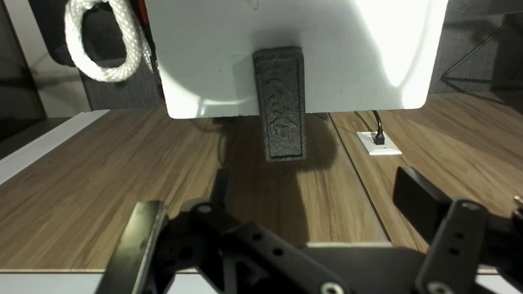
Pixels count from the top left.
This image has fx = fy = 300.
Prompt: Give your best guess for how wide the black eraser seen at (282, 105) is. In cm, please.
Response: 4.7 centimeters

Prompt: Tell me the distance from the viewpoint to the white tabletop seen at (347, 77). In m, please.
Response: 0.323 meters

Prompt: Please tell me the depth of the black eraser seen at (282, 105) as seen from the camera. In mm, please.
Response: 307 millimeters

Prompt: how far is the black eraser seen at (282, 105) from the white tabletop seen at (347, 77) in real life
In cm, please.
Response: 8.0 centimeters

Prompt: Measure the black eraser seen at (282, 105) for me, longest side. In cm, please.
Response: 12.0 centimeters

